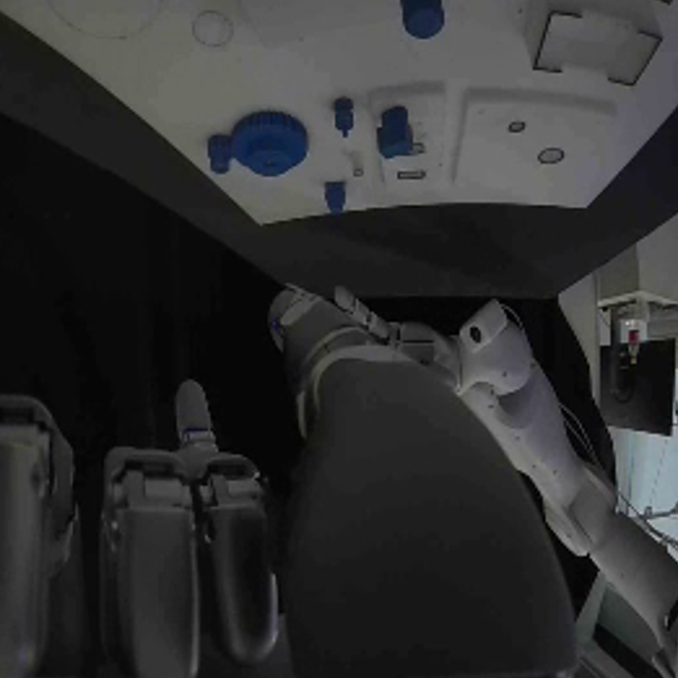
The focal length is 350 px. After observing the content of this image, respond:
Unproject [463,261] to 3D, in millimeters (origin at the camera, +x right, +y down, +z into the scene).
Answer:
(202, -104, 555)

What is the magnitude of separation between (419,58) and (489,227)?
276 mm

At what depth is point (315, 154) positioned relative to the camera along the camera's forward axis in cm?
29.9

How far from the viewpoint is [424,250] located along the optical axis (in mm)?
528

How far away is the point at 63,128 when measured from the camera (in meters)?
0.20

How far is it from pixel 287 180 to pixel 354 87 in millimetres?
129

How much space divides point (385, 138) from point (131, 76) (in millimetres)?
172

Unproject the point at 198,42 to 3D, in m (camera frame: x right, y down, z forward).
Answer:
(-0.075, -0.146, 0.174)

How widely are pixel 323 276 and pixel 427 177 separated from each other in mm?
339

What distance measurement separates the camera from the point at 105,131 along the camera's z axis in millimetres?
225

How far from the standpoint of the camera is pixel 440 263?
57.5 centimetres

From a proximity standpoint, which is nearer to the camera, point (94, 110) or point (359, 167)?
point (94, 110)

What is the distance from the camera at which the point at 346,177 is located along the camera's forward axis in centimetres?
33.9

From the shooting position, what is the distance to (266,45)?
0.18m

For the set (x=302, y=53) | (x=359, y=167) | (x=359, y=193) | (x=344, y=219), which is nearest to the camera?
(x=302, y=53)

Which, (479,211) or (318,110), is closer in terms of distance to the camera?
(318,110)

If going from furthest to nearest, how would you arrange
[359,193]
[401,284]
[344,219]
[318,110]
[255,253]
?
[401,284]
[255,253]
[344,219]
[359,193]
[318,110]

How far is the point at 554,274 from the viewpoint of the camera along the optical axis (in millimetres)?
562

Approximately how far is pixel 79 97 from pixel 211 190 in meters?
0.17

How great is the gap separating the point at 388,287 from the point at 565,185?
0.43 m

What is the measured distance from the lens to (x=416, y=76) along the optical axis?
0.705ft

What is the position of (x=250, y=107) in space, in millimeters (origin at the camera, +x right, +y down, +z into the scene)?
(-59, -138, 234)

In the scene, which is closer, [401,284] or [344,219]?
[344,219]
